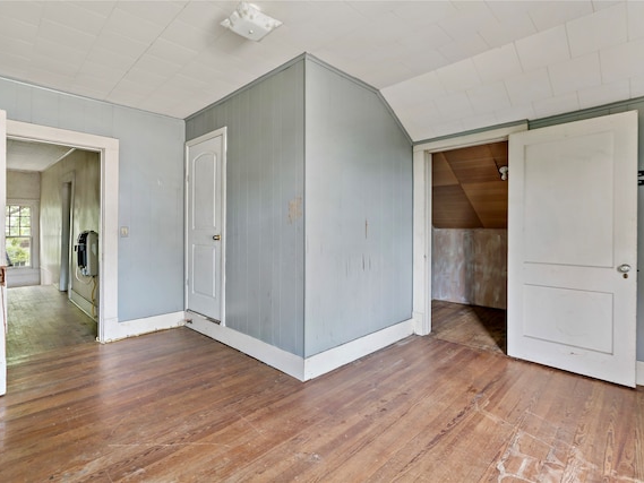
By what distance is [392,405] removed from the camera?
2.24 m

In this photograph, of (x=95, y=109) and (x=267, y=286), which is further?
(x=95, y=109)

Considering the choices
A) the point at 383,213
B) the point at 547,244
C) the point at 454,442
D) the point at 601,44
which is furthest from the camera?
the point at 383,213

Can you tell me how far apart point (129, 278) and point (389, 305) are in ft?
9.17

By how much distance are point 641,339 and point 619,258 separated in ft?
2.13

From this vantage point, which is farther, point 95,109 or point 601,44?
point 95,109

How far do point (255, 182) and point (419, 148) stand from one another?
6.00ft

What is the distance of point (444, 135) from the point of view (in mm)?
3435

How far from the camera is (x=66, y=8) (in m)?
2.11

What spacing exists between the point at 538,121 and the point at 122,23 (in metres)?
3.29

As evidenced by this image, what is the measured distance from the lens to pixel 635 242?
2.41 m

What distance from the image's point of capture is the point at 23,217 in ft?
25.5

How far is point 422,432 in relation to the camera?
1.93 metres

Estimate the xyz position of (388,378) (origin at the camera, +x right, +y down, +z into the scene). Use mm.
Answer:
(526, 1072, 2641)

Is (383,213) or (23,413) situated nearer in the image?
(23,413)

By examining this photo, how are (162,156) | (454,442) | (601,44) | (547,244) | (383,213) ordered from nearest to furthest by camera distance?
(454,442), (601,44), (547,244), (383,213), (162,156)

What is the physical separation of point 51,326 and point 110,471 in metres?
3.25

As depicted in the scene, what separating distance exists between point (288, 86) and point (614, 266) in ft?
9.41

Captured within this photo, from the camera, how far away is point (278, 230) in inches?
112

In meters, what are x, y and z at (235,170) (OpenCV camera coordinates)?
(-0.83, -0.69, 3.31)

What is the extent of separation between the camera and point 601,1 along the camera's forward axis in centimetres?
194

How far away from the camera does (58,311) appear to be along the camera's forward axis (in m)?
4.79

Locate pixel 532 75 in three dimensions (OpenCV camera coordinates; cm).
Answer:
(162, -128, 257)
